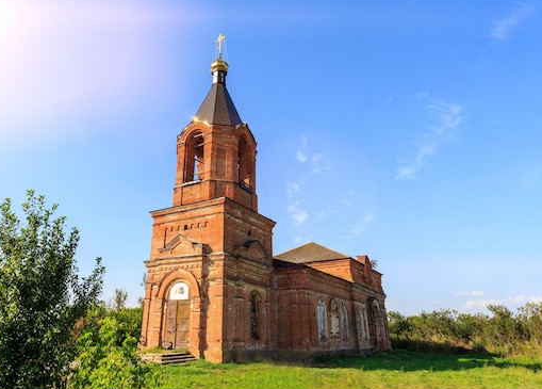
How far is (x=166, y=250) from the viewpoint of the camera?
19.6 m

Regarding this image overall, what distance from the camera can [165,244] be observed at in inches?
788

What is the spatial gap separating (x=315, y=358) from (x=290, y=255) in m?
11.2

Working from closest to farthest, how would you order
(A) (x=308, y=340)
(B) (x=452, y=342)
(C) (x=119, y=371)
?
1. (C) (x=119, y=371)
2. (A) (x=308, y=340)
3. (B) (x=452, y=342)

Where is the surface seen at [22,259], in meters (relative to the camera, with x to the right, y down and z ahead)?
(-3.39, 0.89, 5.61)

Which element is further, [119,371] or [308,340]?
[308,340]

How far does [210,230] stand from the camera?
1886 centimetres

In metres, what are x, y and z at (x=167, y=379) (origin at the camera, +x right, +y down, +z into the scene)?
(-2.89, 5.20, 11.46)

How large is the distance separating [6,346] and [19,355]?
0.26 metres

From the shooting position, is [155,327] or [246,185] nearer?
[155,327]

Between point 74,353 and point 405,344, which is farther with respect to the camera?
point 405,344

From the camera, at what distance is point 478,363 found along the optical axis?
913 inches

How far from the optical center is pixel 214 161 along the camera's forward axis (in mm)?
20275

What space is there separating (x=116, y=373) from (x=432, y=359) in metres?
26.3

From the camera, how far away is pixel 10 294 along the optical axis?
5355 millimetres

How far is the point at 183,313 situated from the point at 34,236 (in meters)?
13.3

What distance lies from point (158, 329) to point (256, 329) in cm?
467

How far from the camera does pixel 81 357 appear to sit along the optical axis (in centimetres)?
557

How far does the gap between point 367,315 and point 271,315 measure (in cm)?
1231

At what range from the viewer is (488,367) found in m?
20.9

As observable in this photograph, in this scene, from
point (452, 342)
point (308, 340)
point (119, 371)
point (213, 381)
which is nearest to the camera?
point (119, 371)

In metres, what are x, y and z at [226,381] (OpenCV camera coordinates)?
(-1.39, 5.86, 12.75)

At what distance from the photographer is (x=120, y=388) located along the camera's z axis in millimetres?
4997
